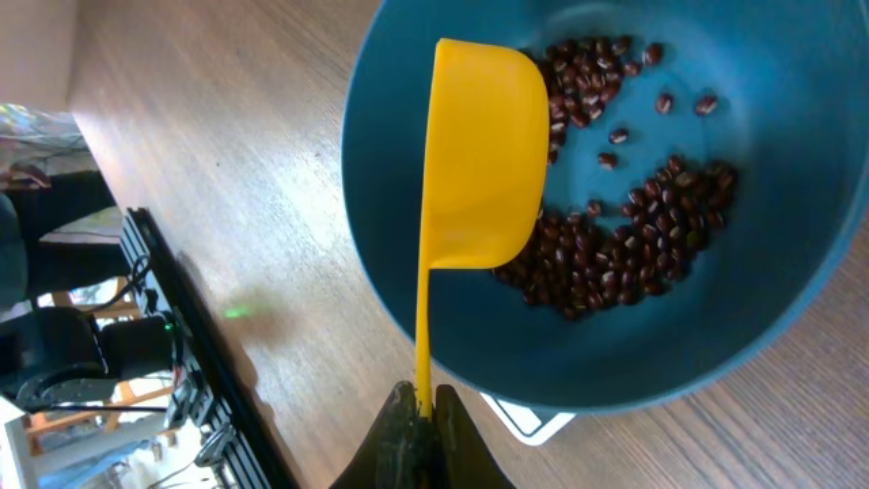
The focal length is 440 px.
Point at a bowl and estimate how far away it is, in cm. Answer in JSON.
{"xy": [780, 59], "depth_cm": 13.0}
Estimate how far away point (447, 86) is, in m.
0.10
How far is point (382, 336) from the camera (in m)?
0.33
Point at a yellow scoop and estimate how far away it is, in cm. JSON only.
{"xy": [486, 136], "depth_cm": 10.5}
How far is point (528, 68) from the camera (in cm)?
11.1
